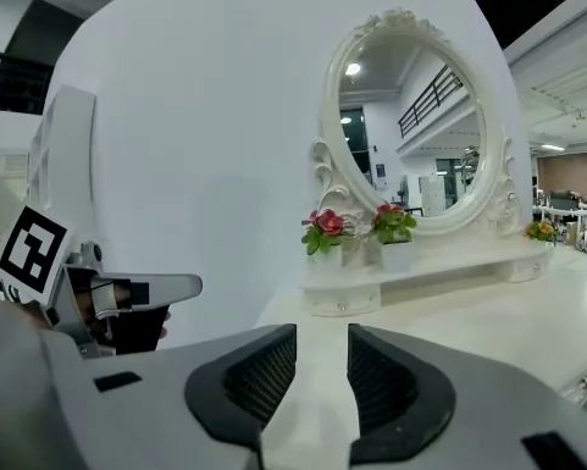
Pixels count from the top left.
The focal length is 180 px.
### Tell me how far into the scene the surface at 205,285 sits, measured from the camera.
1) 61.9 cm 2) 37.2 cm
1)

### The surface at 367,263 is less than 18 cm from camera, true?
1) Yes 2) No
2)

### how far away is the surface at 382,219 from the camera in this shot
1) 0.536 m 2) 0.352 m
2)

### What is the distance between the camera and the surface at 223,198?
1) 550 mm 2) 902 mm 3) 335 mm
1)

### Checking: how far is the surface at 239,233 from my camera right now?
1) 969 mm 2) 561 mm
2)

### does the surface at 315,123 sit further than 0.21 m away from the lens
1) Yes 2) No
1)

